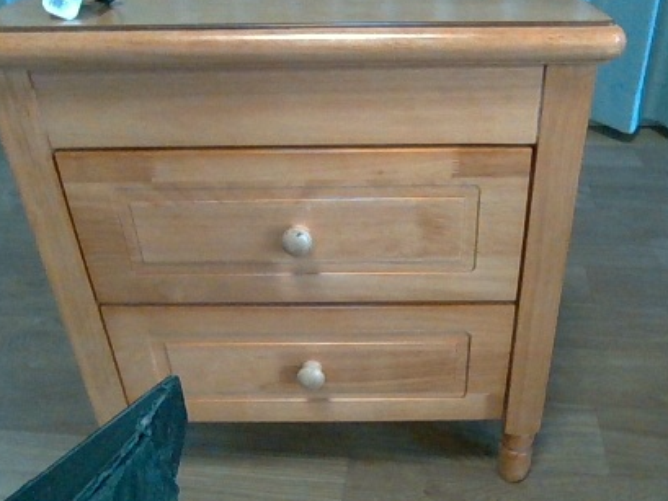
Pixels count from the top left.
<question>Where along the depth axis is point [652, 235], counting from the camera (metres)? Answer in JSON.</question>
<answer>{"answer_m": 1.12}</answer>
<question>I want to know how far point [376, 410] is from the camera. Give it in metres. Answer in JSON.</question>
<answer>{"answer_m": 0.65}</answer>
<question>Compute the depth difference, point [453, 336] minus point [394, 116]. Give it in metres. Answer in JSON.</question>
<answer>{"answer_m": 0.11}</answer>
<question>Depth to point [489, 43], please. Give it in metres. Answer in JSON.</question>
<answer>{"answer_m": 0.44}</answer>
